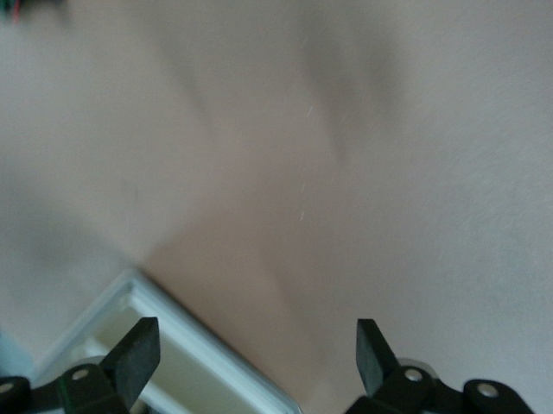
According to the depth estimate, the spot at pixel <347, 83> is 21 centimeters from the camera.
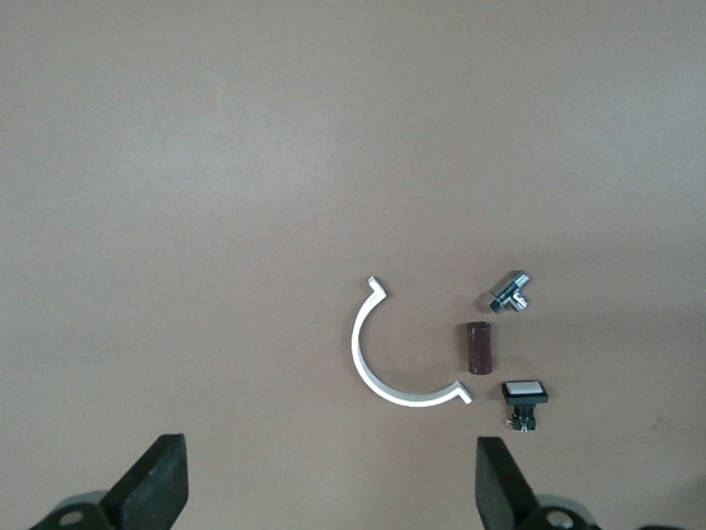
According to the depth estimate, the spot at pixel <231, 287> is 64 centimeters from the camera.
